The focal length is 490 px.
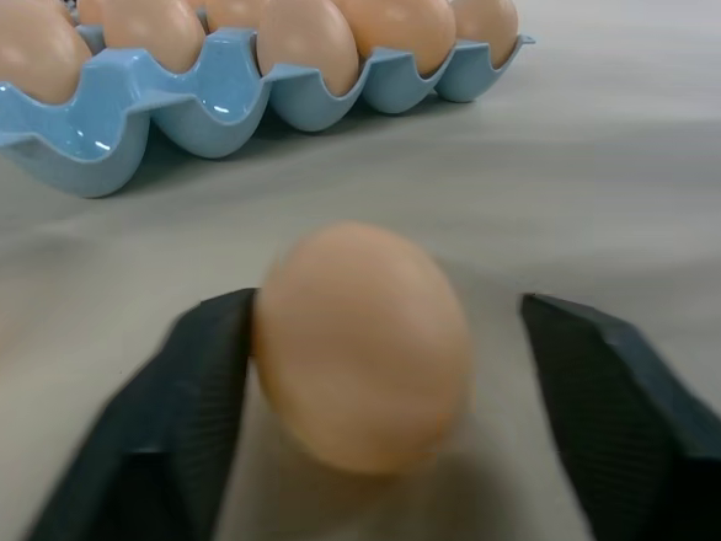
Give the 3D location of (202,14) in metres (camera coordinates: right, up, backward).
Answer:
(-0.074, 0.120, -0.224)

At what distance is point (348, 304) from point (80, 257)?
0.104 meters

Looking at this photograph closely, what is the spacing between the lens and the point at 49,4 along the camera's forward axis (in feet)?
0.682

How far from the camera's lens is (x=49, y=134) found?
0.168 meters

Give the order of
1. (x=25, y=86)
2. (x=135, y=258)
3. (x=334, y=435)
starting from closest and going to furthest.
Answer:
(x=334, y=435) → (x=135, y=258) → (x=25, y=86)

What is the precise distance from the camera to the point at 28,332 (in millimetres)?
121

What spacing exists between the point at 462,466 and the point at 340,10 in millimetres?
210

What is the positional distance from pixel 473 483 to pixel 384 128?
178 millimetres

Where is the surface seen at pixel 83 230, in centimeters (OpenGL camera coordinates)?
(-9.2, 1.3, -15.9)

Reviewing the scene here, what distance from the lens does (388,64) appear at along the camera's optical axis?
207mm

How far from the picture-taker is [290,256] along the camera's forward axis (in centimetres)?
9.7

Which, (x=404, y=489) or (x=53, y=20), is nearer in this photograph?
(x=404, y=489)

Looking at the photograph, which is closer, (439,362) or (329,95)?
(439,362)

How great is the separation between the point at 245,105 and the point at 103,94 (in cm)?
5.2

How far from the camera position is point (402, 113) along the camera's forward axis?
24.8 centimetres

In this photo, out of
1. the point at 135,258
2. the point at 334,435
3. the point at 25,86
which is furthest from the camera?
the point at 25,86

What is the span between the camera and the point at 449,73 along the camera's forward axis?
9.34 inches

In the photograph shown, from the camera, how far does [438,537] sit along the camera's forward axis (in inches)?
3.32

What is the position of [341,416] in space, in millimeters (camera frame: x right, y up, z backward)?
(-3, -25, -83)

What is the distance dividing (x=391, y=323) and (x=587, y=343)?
33 millimetres

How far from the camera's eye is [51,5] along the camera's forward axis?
0.685ft

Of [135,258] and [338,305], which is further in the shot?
[135,258]

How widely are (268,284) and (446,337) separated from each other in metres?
0.036
